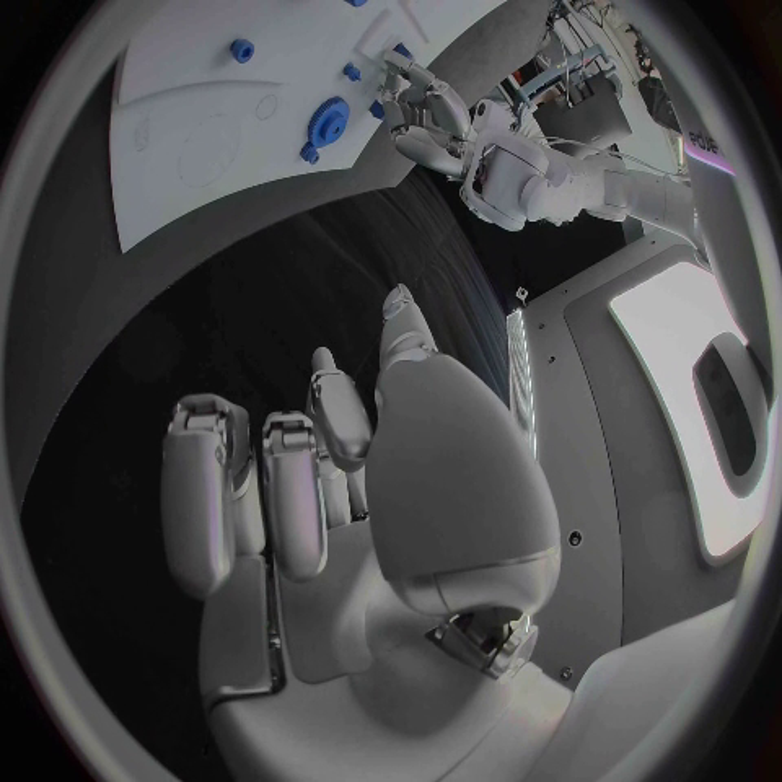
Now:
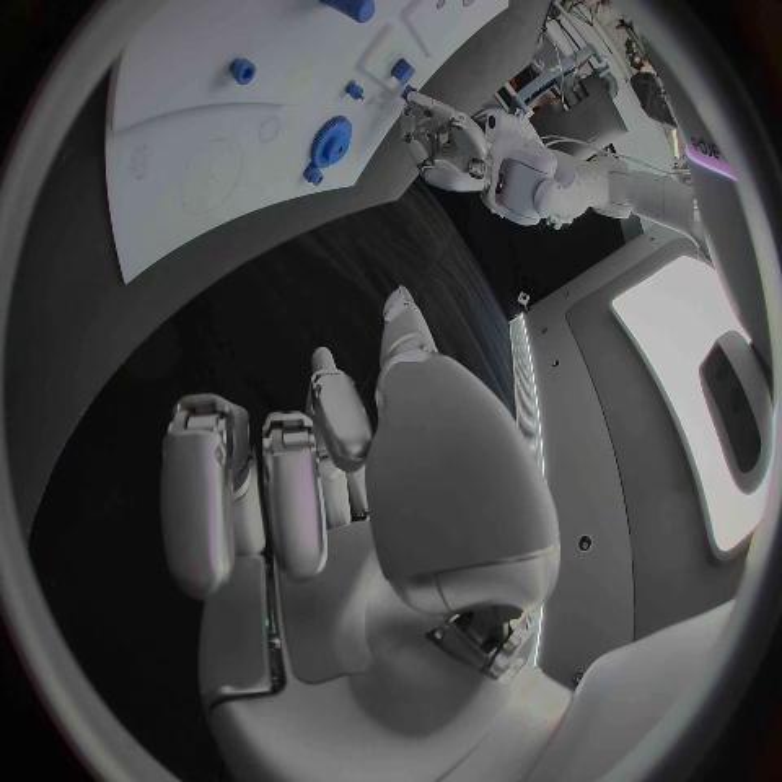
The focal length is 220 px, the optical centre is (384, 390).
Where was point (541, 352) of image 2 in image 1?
[538, 348]
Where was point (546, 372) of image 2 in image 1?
[542, 368]
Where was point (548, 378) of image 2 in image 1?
[544, 374]
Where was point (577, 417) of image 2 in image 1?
[571, 414]
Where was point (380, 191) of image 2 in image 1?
[378, 176]
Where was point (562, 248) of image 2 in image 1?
[562, 245]
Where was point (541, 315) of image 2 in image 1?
[539, 311]
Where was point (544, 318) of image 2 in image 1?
[542, 314]
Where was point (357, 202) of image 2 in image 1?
[355, 186]
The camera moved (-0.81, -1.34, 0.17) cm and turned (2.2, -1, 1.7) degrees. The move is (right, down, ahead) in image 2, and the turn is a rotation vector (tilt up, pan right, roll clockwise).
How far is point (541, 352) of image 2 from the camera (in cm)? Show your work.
In image 1: (538, 348)
Lens distortion: too large to triangulate
Depth ~ 218.3 cm
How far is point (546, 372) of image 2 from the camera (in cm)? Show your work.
In image 1: (542, 368)
Lens distortion: too large to triangulate
Depth ~ 194.6 cm
